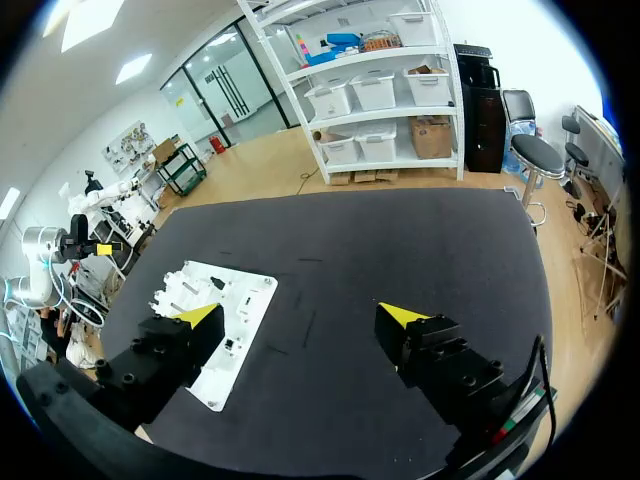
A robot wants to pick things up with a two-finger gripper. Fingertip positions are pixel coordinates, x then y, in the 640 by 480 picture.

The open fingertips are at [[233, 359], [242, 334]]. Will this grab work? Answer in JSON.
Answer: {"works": true}

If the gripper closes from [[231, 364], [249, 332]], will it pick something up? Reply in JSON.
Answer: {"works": true}

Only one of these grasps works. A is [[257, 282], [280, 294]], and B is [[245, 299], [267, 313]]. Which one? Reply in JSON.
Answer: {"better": "B", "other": "slips"}

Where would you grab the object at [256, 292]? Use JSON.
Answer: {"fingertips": [[242, 295], [272, 319]]}

